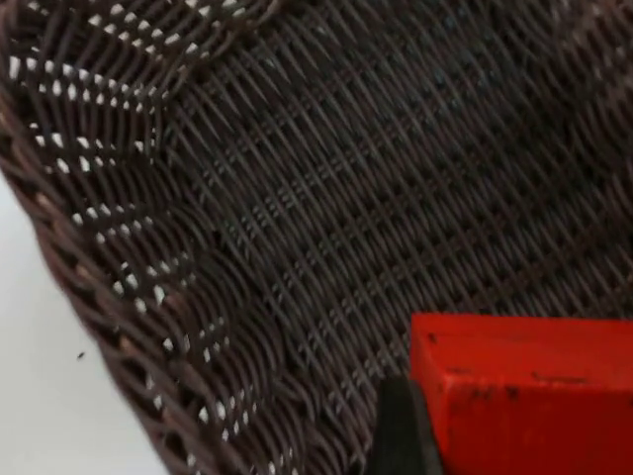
The camera's distance to the spot at (309, 320) is greater than its distance to the spot at (45, 204) by 0.043m.
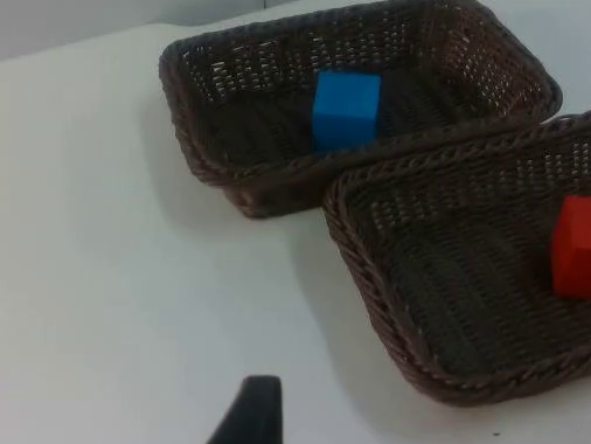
The camera's distance to the spot at (326, 229) is greater than its distance to the spot at (159, 442) by 0.117m.
